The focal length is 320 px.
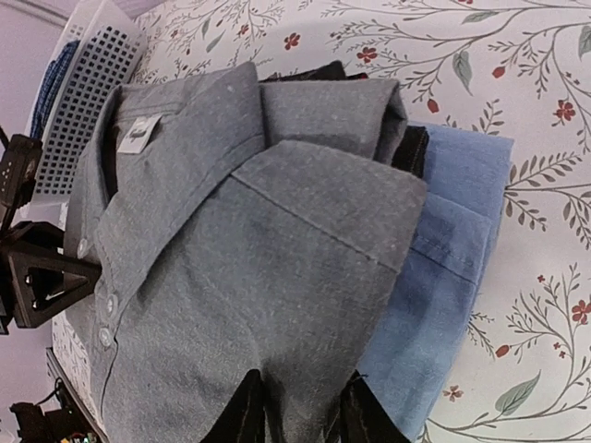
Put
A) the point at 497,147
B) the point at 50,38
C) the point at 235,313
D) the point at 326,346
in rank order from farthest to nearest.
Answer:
the point at 50,38, the point at 497,147, the point at 235,313, the point at 326,346

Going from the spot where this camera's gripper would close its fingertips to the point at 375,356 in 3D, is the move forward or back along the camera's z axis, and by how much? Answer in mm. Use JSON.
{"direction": "forward", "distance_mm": 39}

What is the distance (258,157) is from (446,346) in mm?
109

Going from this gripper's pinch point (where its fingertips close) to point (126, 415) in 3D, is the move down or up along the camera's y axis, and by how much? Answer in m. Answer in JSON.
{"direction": "down", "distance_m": 0.051}

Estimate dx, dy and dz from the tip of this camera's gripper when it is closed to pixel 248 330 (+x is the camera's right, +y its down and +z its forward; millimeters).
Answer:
(-16, -18, 1)

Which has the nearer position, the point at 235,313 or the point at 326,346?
the point at 326,346

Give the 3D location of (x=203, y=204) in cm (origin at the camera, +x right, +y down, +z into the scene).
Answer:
(-3.3, -0.5, 10.7)

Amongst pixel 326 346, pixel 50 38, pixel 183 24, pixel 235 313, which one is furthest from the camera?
pixel 50 38

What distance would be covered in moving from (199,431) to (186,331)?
4.2cm

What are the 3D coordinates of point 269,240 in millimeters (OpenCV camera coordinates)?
(-8, 6, 93)

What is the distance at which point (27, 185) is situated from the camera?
0.622ft

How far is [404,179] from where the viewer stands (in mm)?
76

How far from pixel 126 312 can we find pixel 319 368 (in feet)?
0.349

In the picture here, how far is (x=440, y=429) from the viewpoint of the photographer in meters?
0.148

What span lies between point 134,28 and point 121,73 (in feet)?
0.222

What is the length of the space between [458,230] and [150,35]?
48.6cm

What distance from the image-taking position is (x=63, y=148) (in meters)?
0.341

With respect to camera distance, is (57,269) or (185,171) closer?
(185,171)

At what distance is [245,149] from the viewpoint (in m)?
0.102

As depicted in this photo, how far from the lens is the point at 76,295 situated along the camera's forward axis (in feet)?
0.630

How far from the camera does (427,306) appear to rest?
0.124 metres

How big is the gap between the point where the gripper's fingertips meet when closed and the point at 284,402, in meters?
0.015

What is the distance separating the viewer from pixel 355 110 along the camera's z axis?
0.092 m

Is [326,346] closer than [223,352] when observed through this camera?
Yes

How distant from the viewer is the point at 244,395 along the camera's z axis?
0.230ft

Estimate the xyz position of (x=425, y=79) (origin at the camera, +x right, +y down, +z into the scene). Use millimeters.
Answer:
(82, -90, 177)

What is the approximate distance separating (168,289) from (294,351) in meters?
0.063
